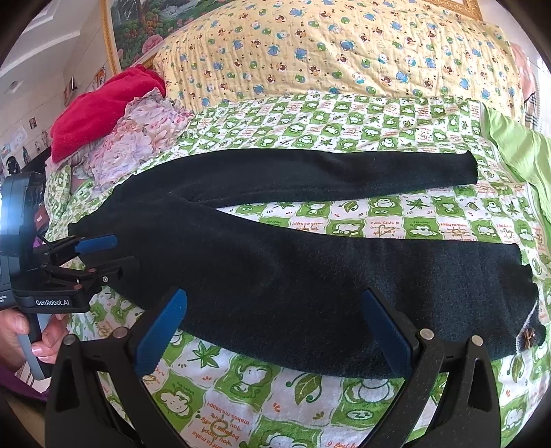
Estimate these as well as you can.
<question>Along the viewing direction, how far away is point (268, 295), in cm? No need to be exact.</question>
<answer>16 cm</answer>
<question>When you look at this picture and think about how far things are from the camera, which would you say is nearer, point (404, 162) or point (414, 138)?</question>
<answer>Point (404, 162)</answer>
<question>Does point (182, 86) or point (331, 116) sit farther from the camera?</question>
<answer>Point (182, 86)</answer>
